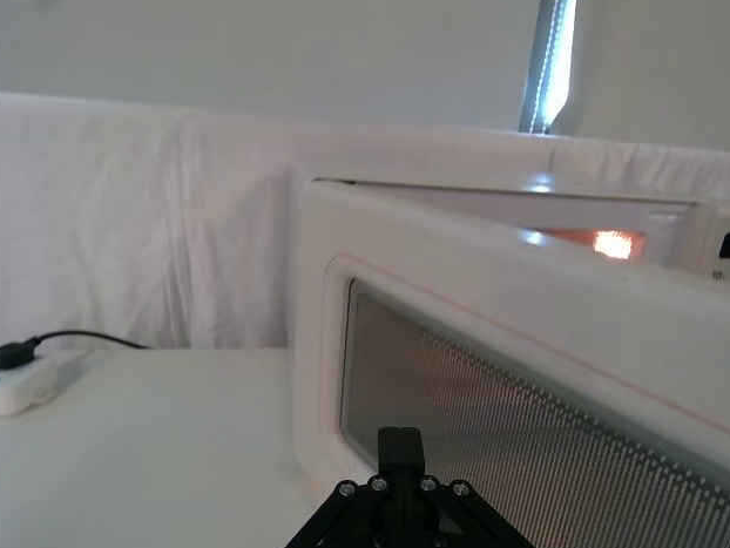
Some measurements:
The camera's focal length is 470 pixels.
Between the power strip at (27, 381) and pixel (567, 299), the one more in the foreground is pixel (567, 299).
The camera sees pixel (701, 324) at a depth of 5.5 inches.
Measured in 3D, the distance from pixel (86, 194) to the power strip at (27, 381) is 9.9 inches.
